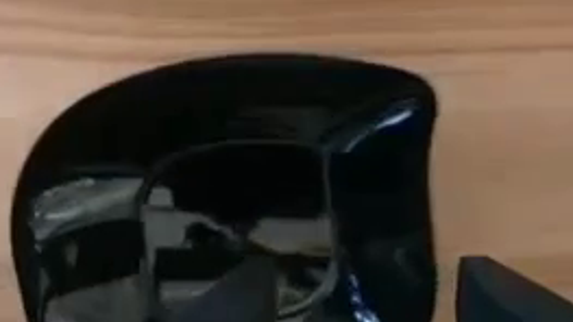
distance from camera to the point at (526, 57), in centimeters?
16.0
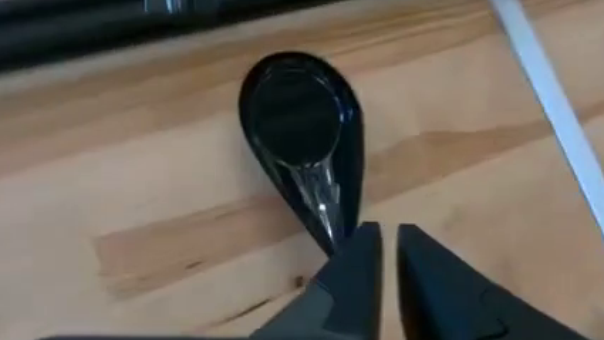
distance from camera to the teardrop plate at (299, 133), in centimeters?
19.9
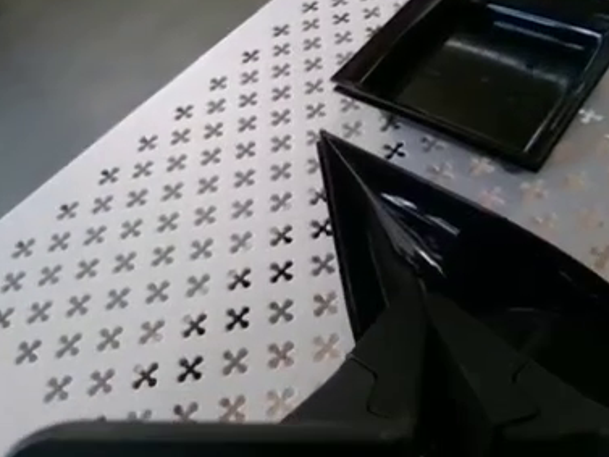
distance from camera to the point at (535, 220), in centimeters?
11.0
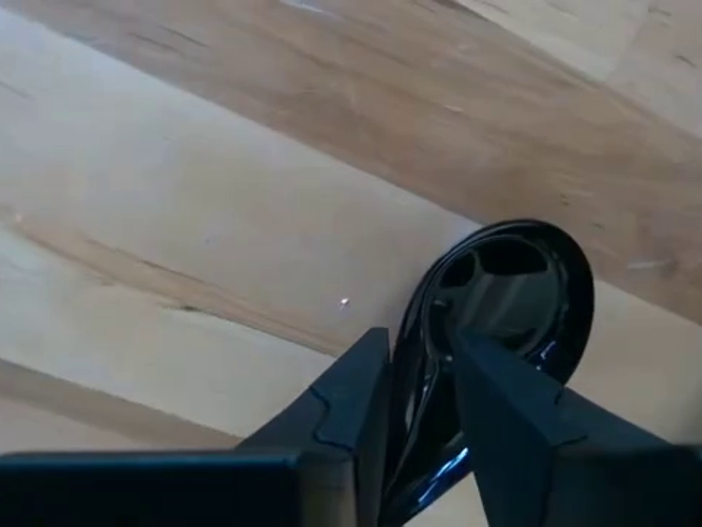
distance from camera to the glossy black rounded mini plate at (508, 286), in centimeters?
12.5
